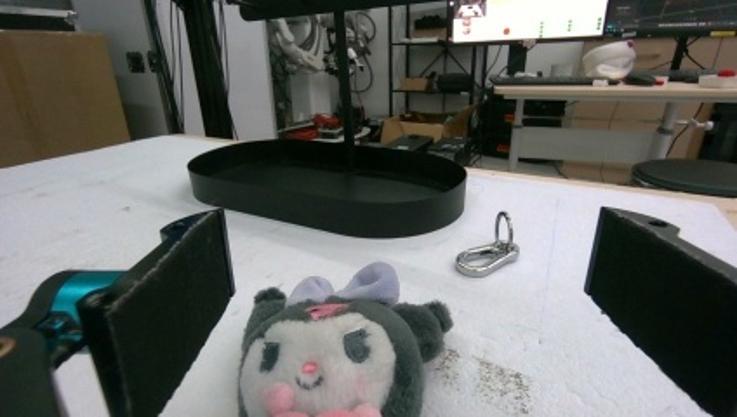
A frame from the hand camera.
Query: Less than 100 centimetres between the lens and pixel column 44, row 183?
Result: yes
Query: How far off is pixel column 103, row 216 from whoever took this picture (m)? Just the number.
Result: 0.346
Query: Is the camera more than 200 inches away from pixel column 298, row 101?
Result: no
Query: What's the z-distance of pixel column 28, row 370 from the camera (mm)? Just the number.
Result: 51
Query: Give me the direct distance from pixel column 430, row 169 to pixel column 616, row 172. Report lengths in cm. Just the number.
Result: 260.8
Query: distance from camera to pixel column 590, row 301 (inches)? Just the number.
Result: 8.4
